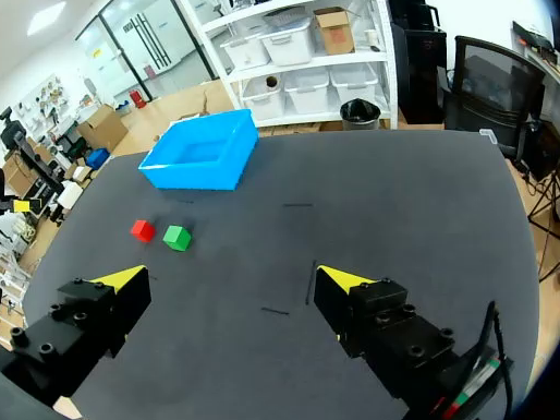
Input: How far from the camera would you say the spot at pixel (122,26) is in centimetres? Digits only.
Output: 225.2
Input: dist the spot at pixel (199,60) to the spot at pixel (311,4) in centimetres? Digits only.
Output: 246.3
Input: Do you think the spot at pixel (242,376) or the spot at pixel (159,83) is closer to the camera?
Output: spot at pixel (242,376)
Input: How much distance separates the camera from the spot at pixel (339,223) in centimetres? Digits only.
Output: 31.3
